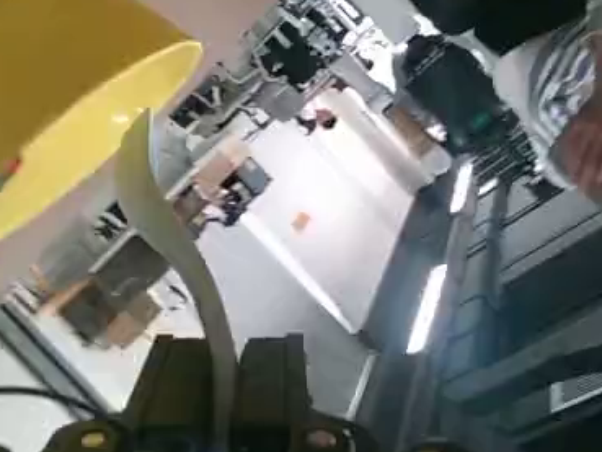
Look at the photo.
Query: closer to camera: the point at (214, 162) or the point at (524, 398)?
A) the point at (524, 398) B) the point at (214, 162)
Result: B) the point at (214, 162)
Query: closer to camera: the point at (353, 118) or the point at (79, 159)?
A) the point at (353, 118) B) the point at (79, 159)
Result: B) the point at (79, 159)
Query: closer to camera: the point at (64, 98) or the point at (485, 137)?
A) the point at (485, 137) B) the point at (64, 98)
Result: B) the point at (64, 98)
